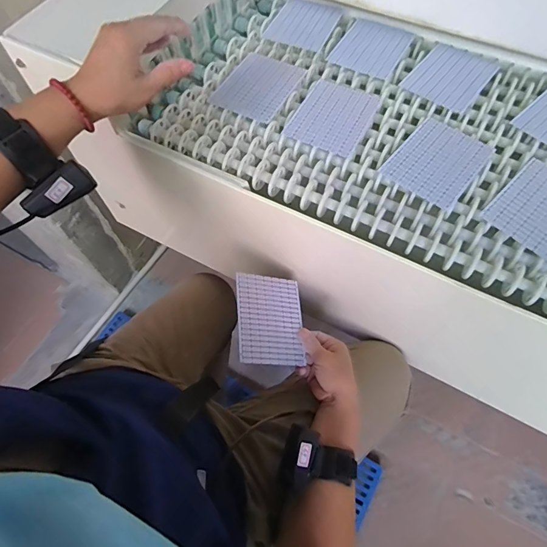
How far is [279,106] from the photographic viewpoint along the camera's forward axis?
579mm

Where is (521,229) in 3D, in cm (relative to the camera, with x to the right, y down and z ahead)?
(29.5, -5.2, 46.8)

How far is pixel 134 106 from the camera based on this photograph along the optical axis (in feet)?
1.322

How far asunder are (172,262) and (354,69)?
1.123 m

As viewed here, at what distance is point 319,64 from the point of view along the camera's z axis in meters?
0.622

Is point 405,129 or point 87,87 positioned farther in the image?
point 405,129

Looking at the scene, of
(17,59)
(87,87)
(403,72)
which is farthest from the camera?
(403,72)

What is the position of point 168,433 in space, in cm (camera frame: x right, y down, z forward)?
(-11.6, 17.6, 43.3)

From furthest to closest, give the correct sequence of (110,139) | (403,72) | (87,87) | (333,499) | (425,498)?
(425,498), (110,139), (403,72), (333,499), (87,87)

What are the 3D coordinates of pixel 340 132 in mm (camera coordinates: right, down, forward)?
(93, -194, 545)

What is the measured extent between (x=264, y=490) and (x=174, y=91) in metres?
0.574

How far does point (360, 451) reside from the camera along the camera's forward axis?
0.589 m

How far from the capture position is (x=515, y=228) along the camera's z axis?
0.469 meters

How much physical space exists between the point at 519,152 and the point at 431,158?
13.7 cm

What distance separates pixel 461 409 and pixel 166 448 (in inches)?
47.10

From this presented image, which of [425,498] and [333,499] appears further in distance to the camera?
[425,498]

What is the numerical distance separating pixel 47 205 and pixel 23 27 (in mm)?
307

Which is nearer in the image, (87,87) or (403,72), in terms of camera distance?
(87,87)

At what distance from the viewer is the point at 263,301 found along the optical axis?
571 mm

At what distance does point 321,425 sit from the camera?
50.8 cm

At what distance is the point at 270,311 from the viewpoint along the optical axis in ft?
1.865

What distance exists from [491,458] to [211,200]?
3.929ft

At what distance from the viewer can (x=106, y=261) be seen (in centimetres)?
134.4
